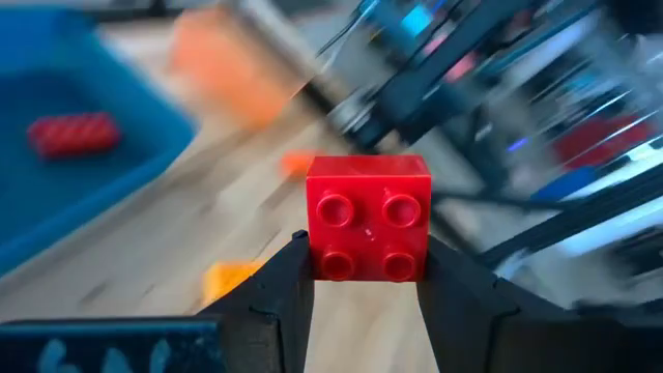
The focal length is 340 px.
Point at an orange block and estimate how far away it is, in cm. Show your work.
Location: (240, 76)
Edges: (179, 19), (281, 110)
Size in the image = sqrt((281 - 179)^2 + (110 - 19)^2) = 137 px
Real size: about 18.6 cm
Distance from the camera = focal length * real size / size in the image = 340 * 18.6 / 137 = 46.2 cm
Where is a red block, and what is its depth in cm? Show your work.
Location: (367, 190)
Edges: (368, 155), (368, 280)
Size in the image = 280 - 155 = 125 px
Real size: about 3.4 cm
Distance from the camera = focal length * real size / size in the image = 340 * 3.4 / 125 = 9.2 cm
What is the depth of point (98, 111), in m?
0.37
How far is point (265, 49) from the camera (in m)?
0.60
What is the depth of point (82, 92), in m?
0.37
